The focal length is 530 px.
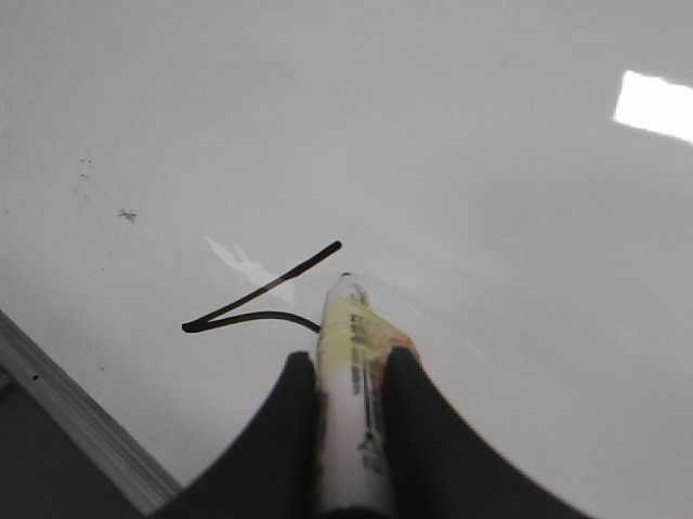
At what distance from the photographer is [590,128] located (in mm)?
184

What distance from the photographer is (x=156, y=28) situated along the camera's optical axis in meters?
0.267

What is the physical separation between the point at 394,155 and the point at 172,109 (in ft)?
0.384

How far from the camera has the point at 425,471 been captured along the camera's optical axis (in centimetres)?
7.0

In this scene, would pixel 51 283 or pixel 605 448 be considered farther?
pixel 51 283

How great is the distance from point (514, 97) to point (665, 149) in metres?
0.052

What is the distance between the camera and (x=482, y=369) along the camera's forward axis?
184 millimetres

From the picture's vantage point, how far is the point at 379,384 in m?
0.097

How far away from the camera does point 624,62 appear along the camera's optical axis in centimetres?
18.3

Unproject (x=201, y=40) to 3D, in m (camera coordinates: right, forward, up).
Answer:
(-0.071, 0.255, 0.099)

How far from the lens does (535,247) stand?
18.4cm

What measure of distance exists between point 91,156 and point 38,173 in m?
0.038

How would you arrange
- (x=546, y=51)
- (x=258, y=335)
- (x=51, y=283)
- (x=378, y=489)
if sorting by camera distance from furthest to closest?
(x=51, y=283), (x=258, y=335), (x=546, y=51), (x=378, y=489)

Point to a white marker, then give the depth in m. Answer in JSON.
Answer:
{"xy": [347, 318], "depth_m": 0.114}

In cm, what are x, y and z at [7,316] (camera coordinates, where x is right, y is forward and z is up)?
(-17.7, 27.5, -3.5)

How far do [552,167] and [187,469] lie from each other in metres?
0.188

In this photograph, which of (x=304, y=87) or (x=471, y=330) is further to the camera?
(x=304, y=87)

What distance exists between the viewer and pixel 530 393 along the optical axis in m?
0.177
